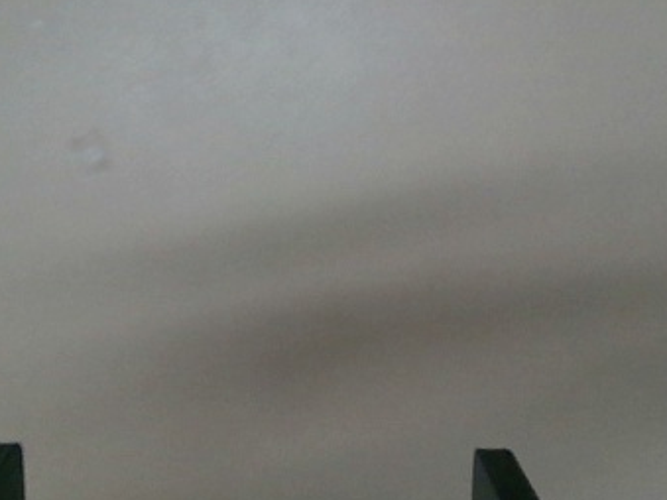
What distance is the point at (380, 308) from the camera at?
53.5 centimeters
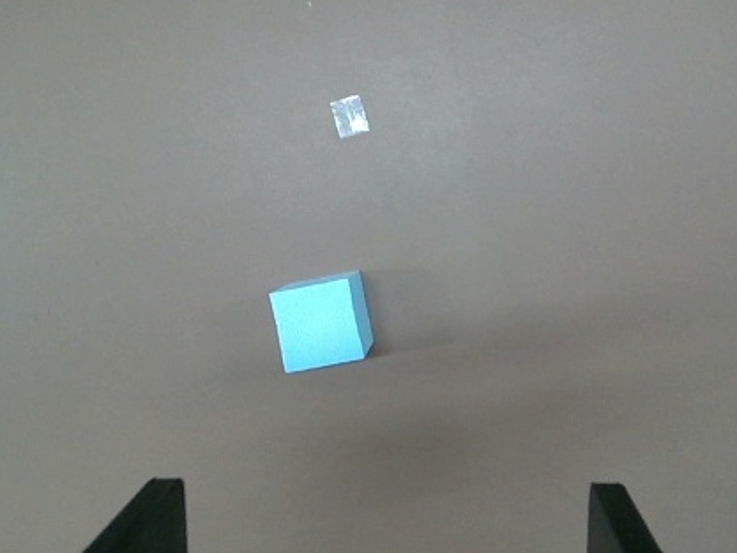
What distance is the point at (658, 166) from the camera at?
51.5 centimeters
